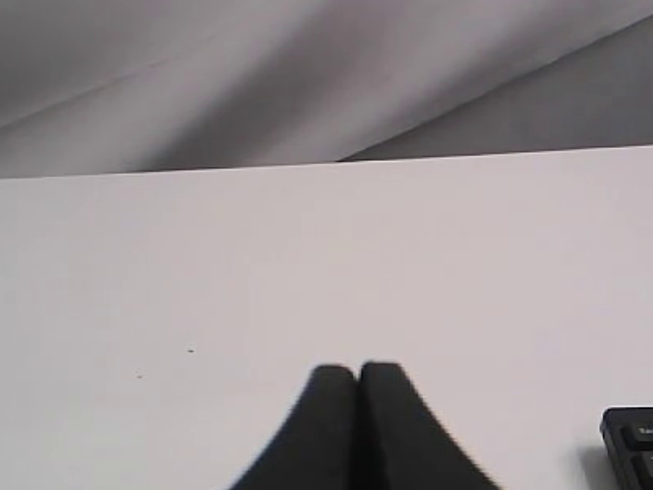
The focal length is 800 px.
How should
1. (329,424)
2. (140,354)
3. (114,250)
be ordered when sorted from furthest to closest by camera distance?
(114,250) > (140,354) > (329,424)

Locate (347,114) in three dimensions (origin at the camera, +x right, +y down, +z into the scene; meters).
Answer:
(0.022, -0.134, 0.814)

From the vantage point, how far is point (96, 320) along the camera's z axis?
484 millimetres

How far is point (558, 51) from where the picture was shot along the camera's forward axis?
794mm

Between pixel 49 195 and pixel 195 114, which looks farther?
pixel 195 114

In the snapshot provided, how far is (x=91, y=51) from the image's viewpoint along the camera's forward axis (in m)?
0.738

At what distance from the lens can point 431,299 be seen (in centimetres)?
48.0

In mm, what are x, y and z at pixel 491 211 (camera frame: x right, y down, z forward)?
(116, -23, 558)

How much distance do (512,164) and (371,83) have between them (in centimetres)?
23.3

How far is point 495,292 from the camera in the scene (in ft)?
1.579

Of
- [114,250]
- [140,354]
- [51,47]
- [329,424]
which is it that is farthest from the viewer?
[51,47]

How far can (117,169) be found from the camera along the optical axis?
80.9 cm

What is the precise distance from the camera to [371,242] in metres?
0.536

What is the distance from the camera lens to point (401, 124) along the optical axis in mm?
830

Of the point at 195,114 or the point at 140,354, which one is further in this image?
the point at 195,114

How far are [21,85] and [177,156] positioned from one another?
0.155 meters

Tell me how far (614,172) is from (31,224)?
1.405 feet

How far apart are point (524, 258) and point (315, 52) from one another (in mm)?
351

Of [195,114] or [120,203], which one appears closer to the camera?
[120,203]

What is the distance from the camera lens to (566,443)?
0.379 metres

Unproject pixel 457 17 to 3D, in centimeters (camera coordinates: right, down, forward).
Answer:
(12.6, -21.8, 75.9)

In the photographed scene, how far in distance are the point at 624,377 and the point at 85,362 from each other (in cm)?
29.3

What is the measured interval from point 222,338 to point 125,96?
38.7 cm
